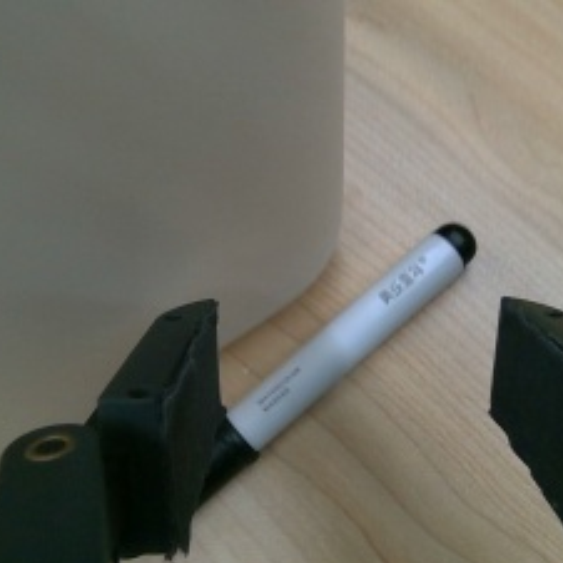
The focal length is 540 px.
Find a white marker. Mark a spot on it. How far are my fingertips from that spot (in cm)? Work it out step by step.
Where the fingertips would meet: at (352, 340), depth ≈ 11.2 cm
White marker: at (429, 267), depth ≈ 15.7 cm
Ahead = object depth − fingertip depth = 15.7 − 11.2 = 4.5 cm
Right of the fingertips ≈ 2.6 cm
Down from the fingertips ≈ -1.8 cm
Straight-line distance = √(ahead² + right² + down²) = √(4.5² + 2.6² + (-1.8)²) = 5.5 cm
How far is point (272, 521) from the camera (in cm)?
15.2
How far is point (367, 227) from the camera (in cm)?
17.8
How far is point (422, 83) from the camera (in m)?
0.194
